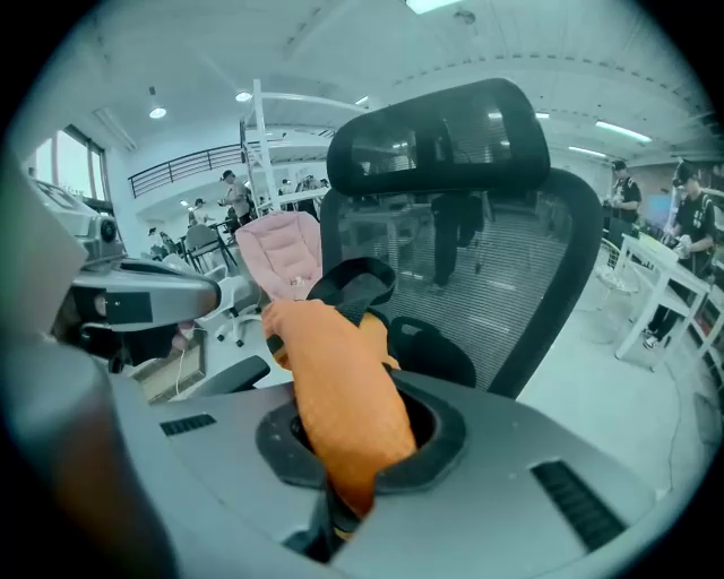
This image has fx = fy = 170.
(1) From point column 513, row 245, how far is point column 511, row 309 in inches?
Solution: 3.9 inches.
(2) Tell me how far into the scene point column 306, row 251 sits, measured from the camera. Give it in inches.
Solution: 53.0 inches.
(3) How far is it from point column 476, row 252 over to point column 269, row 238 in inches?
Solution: 51.7 inches.
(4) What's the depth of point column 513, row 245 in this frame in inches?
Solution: 8.1 inches.
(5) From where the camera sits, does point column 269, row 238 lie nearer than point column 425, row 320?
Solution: No.
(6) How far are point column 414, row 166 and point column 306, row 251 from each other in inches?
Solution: 48.8 inches.
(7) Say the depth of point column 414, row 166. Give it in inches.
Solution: 9.7 inches.
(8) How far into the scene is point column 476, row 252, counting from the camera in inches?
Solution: 9.6 inches.
